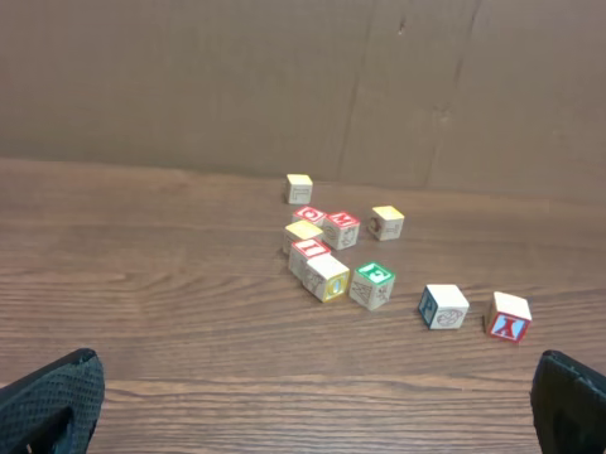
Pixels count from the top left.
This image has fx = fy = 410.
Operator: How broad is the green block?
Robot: approximately 1.5in
